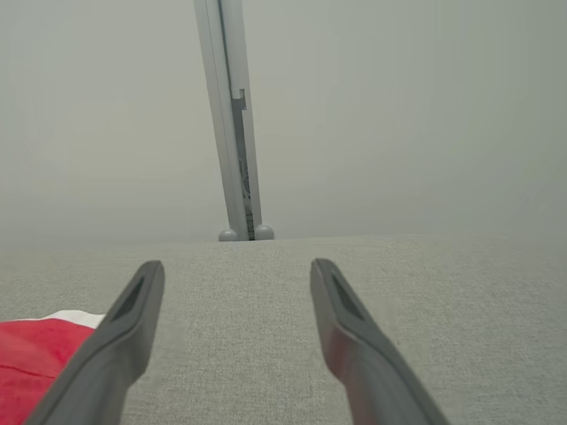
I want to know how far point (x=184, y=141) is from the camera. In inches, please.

approximately 25.7 in

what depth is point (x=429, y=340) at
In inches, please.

approximately 10.4 in

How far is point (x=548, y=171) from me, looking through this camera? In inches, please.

approximately 26.5 in

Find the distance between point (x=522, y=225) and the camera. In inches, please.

approximately 28.1 in

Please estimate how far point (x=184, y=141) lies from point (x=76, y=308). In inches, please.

approximately 16.1 in

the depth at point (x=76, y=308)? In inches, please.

approximately 12.0 in

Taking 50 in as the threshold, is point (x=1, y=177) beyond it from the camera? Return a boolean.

false

